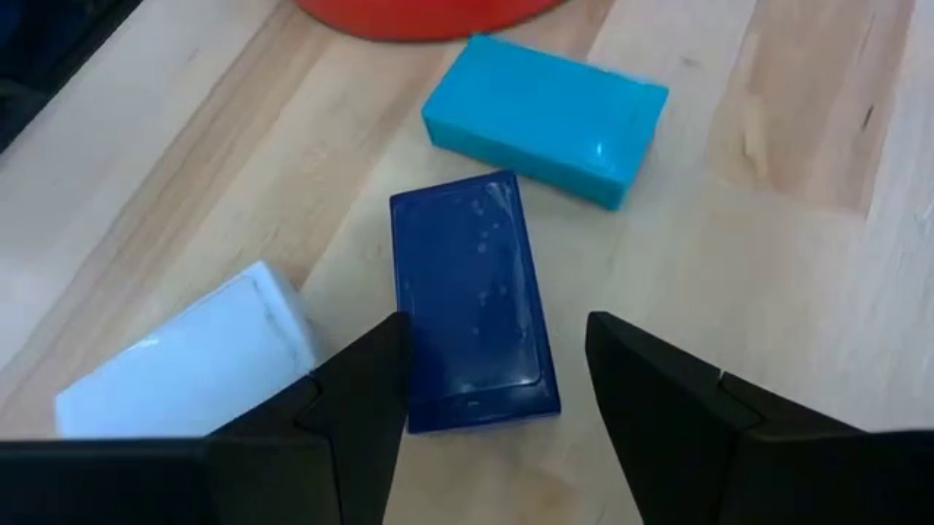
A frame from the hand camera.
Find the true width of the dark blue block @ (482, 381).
roughly 0.029 meters
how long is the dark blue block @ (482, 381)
roughly 0.054 meters
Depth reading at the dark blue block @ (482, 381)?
roughly 0.094 meters
